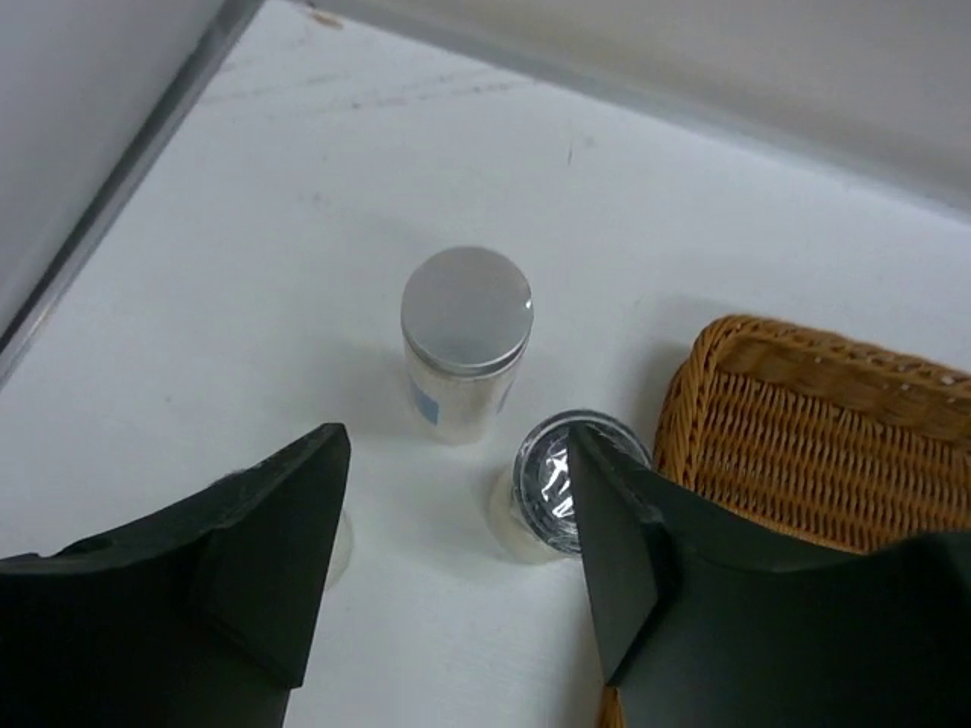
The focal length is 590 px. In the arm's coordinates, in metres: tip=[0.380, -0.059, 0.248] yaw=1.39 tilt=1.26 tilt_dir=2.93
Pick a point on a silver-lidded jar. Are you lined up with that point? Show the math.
Silver-lidded jar: at (466, 311)
Where the gripper would land, going straight down: (429, 539)
Gap right in the picture: about 0.010 m
Gap up in the picture: about 0.079 m
Picture right, in the arm's axes = (cos(yaw), sin(yaw)) = (cos(1.39), sin(1.39)) = (0.180, 0.984)
Picture up, in the arm's axes = (-sin(yaw), cos(yaw)) = (-0.984, 0.180)
Move = gap right * picture right + gap up * picture up = 0.010 * (0.180, 0.984) + 0.079 * (-0.984, 0.180) = (-0.076, 0.024) m
Target = tip + move = (0.380, -0.059) + (-0.076, 0.024) = (0.304, -0.035) m
Length of the move = sqrt((-0.076)^2 + 0.024^2) = 0.080 m
Lined up (within 0.02 m)? 0.080 >= 0.02, so no
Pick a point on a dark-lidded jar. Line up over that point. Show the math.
Dark-lidded jar: at (551, 464)
Where the gripper would land, going straight down: (429, 539)
Gap right in the picture: about 0.048 m
Gap up in the picture: about 0.018 m
Picture right, in the arm's axes = (cos(yaw), sin(yaw)) = (cos(1.39), sin(1.39)) = (0.180, 0.984)
Picture up, in the arm's axes = (-sin(yaw), cos(yaw)) = (-0.984, 0.180)
Move = gap right * picture right + gap up * picture up = 0.048 * (0.180, 0.984) + 0.018 * (-0.984, 0.180) = (-0.009, 0.050) m
Target = tip + move = (0.380, -0.059) + (-0.009, 0.050) = (0.371, -0.009) m
Length of the move = sqrt((-0.009)^2 + 0.050^2) = 0.051 m
Lined up already (within 0.02 m)? 0.051 >= 0.02, so no
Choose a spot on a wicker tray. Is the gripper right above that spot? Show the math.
Wicker tray: at (820, 440)
Where the gripper would land, going straight down: (429, 539)
Gap right in the picture: about 0.259 m
Gap up in the picture: about 0.064 m
Picture right, in the arm's axes = (cos(yaw), sin(yaw)) = (cos(1.39), sin(1.39)) = (0.180, 0.984)
Picture up, in the arm's axes = (-sin(yaw), cos(yaw)) = (-0.984, 0.180)
Move = gap right * picture right + gap up * picture up = 0.259 * (0.180, 0.984) + 0.064 * (-0.984, 0.180) = (-0.016, 0.266) m
Target = tip + move = (0.380, -0.059) + (-0.016, 0.266) = (0.364, 0.207) m
Length of the move = sqrt((-0.016)^2 + 0.266^2) = 0.266 m
Lined up (within 0.02 m)? 0.266 >= 0.02, so no
